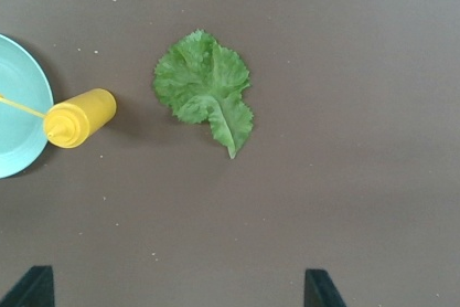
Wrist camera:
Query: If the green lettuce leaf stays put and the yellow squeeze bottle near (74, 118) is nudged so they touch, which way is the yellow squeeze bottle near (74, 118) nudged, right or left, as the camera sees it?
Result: right
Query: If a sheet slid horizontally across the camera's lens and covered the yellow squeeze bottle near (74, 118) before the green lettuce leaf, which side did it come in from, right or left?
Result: left
